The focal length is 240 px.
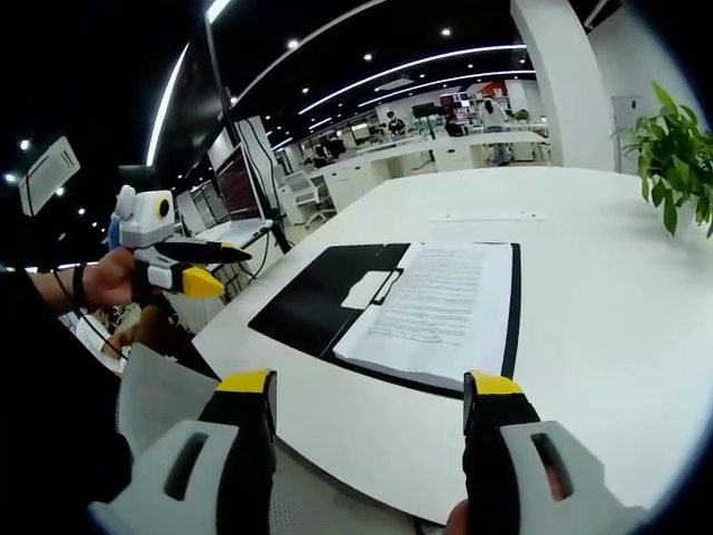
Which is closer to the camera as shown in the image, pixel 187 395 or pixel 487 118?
pixel 187 395

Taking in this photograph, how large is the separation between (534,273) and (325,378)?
356 mm

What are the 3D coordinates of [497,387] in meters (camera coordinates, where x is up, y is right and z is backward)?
(-0.066, 0.077, -0.101)

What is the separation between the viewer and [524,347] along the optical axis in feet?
0.708

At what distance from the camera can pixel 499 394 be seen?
95mm

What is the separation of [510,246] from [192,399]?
60.1 centimetres

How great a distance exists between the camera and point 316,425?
9.05 inches

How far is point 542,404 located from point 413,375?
5.96 inches

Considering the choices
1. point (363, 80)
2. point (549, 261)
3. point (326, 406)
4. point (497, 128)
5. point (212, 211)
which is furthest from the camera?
point (212, 211)

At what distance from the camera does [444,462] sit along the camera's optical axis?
150 mm

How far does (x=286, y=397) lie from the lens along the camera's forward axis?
27.8cm

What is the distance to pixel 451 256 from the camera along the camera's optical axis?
0.409 meters

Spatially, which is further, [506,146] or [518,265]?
[506,146]

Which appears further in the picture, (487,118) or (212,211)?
(212,211)

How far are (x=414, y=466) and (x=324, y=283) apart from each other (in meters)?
0.399

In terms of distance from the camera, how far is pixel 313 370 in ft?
1.010

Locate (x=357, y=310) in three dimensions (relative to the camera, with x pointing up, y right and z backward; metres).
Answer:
(-0.071, 0.001, -0.392)

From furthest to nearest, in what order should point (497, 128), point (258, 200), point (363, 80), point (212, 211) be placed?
1. point (212, 211)
2. point (363, 80)
3. point (497, 128)
4. point (258, 200)

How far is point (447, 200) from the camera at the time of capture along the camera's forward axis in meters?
0.690

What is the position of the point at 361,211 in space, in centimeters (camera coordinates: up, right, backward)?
(20.9, 1.8, -86.8)

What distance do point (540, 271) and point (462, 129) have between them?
4271 mm

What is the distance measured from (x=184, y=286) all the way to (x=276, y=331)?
9.57 inches

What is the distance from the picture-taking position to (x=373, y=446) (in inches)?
7.45
